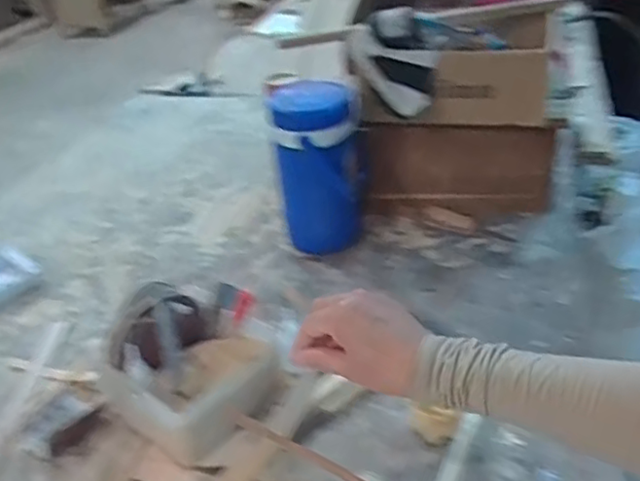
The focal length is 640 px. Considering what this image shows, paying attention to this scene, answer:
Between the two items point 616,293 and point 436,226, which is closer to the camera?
point 436,226

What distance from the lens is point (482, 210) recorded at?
3.319 feet

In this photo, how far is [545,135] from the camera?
2.993 feet

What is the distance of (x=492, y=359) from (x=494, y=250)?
0.528 metres

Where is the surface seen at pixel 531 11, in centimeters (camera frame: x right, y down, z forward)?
(31.9, -34.5, 96.0)

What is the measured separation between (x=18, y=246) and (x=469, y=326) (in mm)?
734

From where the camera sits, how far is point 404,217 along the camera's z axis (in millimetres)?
1022

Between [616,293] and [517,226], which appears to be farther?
[616,293]

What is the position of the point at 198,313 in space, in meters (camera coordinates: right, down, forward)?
(-0.135, 0.081, 0.709)

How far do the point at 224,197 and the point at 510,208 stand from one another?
492 mm

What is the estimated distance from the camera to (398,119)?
90.4 cm

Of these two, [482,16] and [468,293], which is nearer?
[468,293]

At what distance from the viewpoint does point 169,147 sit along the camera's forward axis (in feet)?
4.355

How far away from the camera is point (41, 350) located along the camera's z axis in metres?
0.842

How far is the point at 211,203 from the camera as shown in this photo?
3.665 feet

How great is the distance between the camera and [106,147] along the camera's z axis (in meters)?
1.335

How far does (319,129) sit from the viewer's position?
2.766 ft

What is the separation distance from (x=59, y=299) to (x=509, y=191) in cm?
69.8

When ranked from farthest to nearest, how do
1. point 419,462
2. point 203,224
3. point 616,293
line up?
point 616,293 → point 203,224 → point 419,462

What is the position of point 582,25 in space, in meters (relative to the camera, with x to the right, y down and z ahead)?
(0.852, -0.697, 2.072)

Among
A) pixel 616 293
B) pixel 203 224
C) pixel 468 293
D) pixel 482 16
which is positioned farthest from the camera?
pixel 616 293

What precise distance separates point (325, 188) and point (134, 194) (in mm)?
455

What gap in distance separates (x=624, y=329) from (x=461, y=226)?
30.04 inches
